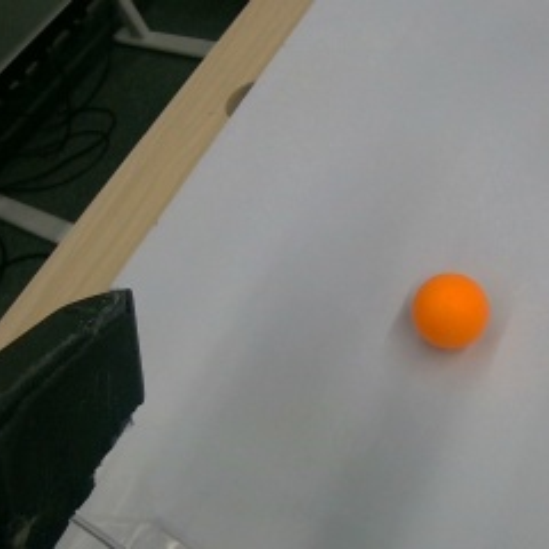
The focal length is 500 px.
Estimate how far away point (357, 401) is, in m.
0.281
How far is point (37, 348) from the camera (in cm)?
6.6
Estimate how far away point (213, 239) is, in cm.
36.3
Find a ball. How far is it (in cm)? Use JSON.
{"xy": [449, 309], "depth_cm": 25.3}
